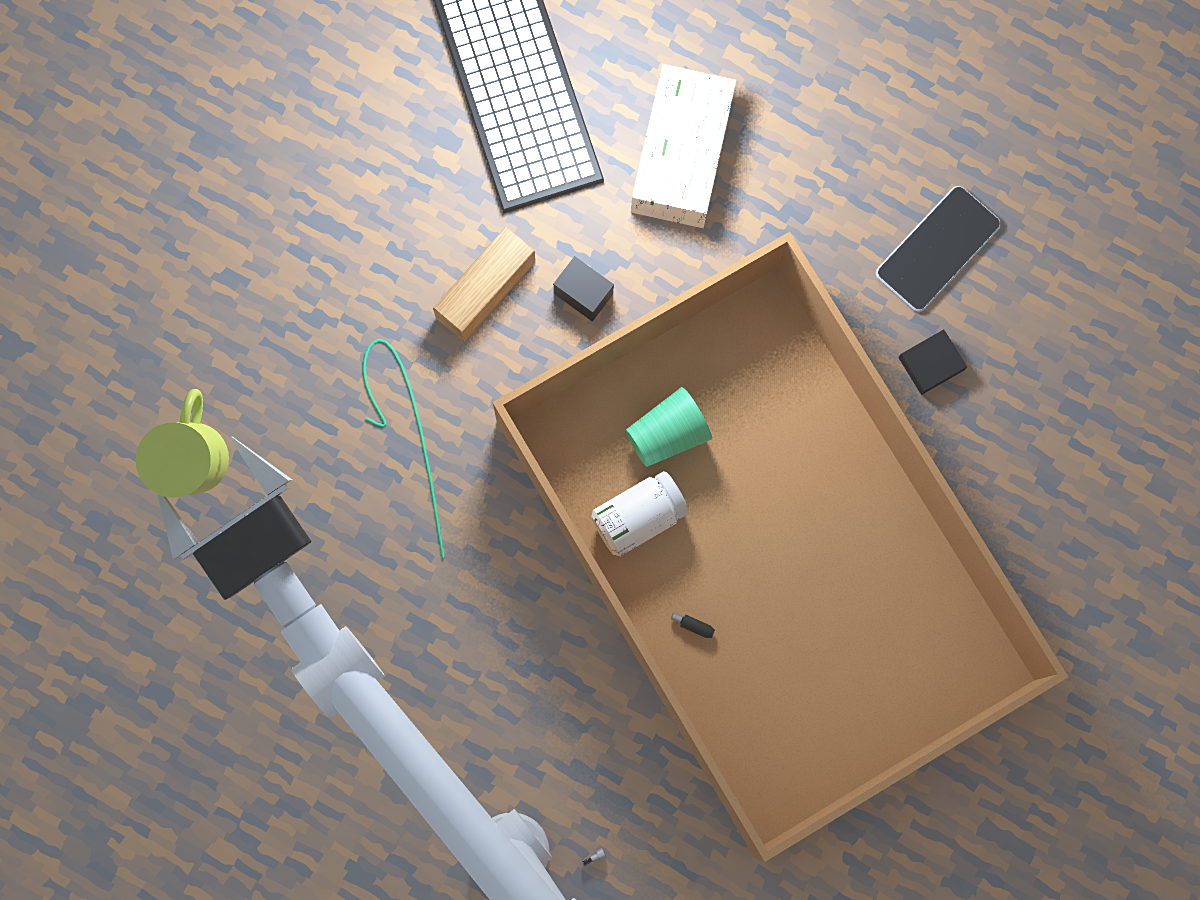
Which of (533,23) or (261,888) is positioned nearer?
(261,888)

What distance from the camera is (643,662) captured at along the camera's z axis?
7.535 feet

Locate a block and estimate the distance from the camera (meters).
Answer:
[484, 284], 2.388 meters

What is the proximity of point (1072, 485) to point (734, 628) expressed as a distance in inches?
17.48

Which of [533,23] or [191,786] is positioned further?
[533,23]

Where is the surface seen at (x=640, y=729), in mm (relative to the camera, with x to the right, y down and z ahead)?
(48, 328, 2354)

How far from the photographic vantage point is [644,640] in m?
2.37

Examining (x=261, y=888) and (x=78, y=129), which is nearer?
(x=261, y=888)

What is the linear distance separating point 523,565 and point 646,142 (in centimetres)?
52.9

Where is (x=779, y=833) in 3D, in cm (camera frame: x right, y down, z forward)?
(20.9, 44.6, 233.2)

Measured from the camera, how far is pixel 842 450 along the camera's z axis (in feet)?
7.91

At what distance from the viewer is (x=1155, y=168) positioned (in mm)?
2479

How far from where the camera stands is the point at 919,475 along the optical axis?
7.706 ft

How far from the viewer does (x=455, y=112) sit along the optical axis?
248.1 centimetres

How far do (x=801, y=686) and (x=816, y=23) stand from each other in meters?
0.83

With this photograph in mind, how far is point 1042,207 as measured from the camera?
8.101ft

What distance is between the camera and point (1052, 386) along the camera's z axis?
2.43m

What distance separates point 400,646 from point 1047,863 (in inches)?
31.39

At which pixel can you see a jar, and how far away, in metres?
[639, 513], 2.331 metres
